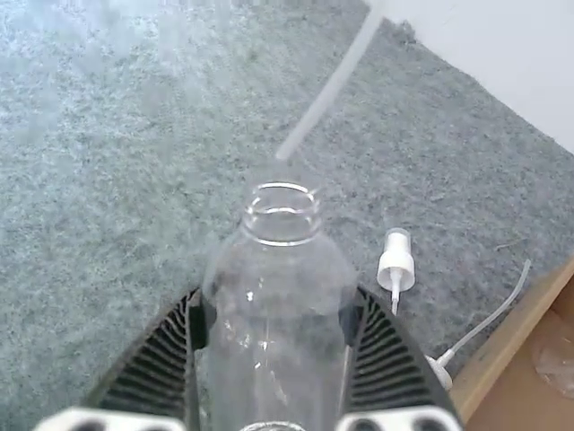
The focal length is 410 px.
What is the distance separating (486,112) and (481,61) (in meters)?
0.060

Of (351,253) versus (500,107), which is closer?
(351,253)

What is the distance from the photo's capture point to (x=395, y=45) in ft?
1.512

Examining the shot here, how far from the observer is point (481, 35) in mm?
424

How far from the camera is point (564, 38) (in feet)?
1.229

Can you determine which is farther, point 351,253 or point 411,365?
point 351,253

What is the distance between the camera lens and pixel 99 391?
79 mm

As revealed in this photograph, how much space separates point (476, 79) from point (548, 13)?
0.083 metres

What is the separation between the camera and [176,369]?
0.086 metres

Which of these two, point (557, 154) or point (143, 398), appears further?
point (557, 154)

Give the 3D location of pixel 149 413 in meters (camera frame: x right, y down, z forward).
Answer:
(-0.025, 0.037, 0.076)

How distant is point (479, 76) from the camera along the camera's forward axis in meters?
0.434

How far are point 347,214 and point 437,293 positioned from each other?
0.280ft

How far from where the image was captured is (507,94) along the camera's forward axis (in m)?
0.419

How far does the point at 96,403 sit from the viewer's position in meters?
0.075

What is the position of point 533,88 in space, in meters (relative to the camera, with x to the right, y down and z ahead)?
(0.245, -0.123, 0.402)

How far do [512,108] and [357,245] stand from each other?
25.3 cm
